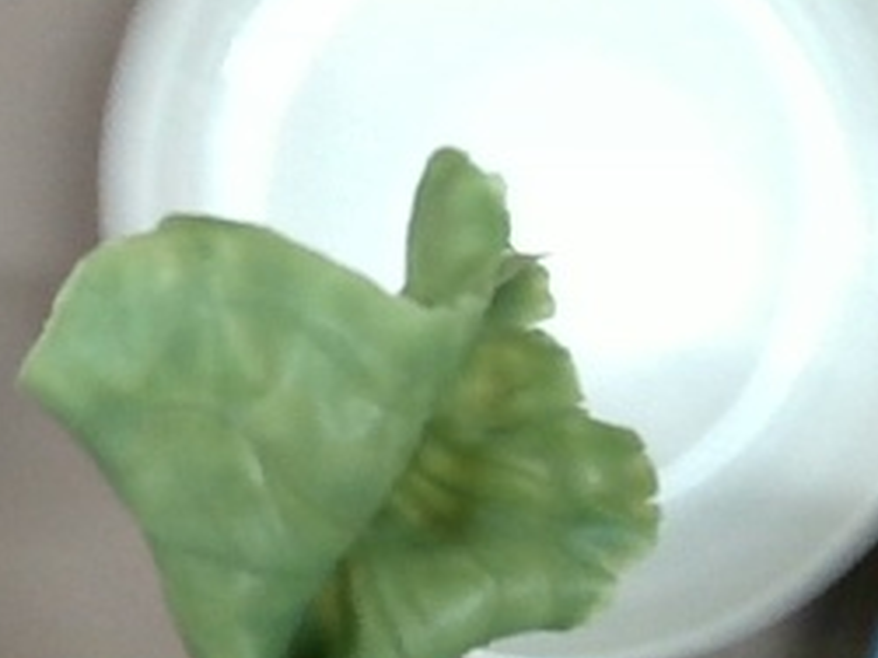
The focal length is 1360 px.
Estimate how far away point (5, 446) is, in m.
0.28
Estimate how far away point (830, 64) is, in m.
0.32
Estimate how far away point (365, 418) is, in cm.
11.7
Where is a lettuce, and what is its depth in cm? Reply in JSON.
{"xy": [372, 481], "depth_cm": 11.8}
